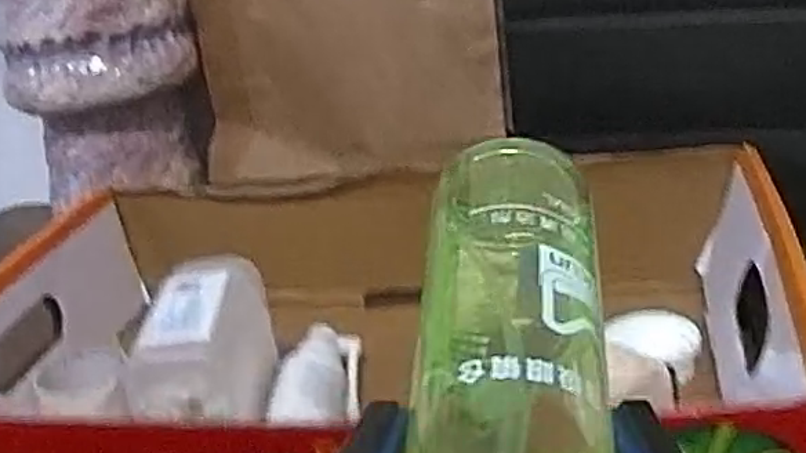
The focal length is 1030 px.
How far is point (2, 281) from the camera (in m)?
0.404
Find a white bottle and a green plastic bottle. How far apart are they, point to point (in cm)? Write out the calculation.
White bottle: pixel (203, 355), depth ≈ 34.2 cm
Green plastic bottle: pixel (509, 442), depth ≈ 12.2 cm
Offset in the image plane ≈ 11.1 cm
Depth offset = 34.2 − 12.2 = 22.0 cm
Straight-line distance = √(offset in the image plane² + depth offset²) = √(11.1² + 22.0²) = 24.6 cm
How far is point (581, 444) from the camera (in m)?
0.125
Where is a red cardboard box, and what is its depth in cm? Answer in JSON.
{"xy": [694, 231], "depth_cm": 48.5}
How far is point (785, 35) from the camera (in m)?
0.503
